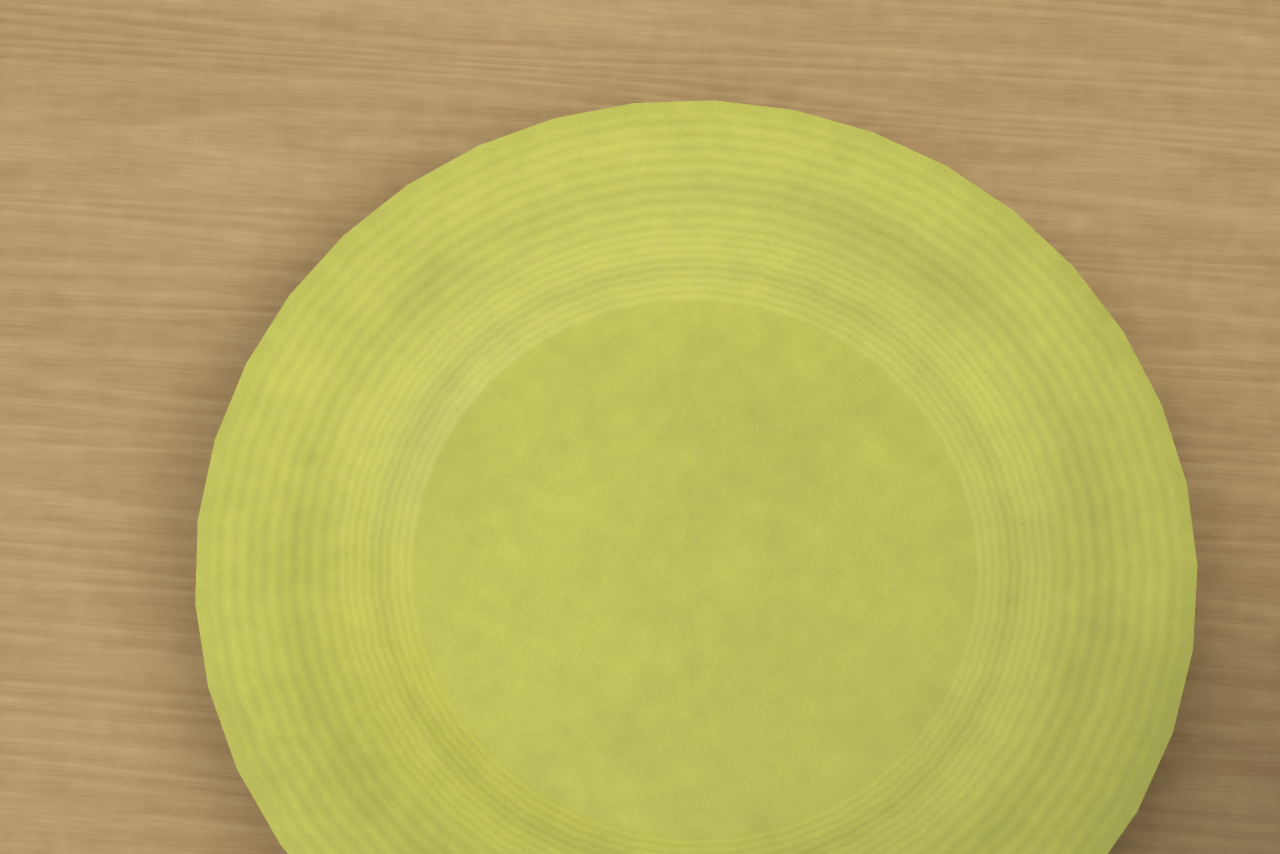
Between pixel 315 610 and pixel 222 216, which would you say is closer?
pixel 315 610

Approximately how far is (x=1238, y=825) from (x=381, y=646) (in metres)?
0.203

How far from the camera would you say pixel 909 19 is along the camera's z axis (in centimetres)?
60.6

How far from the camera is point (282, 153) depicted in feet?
1.944

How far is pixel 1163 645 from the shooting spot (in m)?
0.531

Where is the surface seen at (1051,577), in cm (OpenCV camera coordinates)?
(9.7, 3.5, 54.2)

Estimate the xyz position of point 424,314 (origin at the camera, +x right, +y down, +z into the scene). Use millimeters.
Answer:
(-53, -28, 565)

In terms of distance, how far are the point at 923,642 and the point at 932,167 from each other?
0.392 ft

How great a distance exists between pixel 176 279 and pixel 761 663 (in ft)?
0.579

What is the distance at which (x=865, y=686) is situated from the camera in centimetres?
53.9

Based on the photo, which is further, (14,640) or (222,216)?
(222,216)

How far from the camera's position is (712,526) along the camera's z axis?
1.813 ft

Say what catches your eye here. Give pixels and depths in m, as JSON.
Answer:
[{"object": "plate", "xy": [695, 513], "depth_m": 0.554}]

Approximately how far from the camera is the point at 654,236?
57.4 cm

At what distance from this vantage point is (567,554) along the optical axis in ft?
1.805

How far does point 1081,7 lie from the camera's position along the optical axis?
23.93 inches

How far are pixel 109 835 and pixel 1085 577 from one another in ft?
0.768

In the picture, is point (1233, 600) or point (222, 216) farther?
point (222, 216)
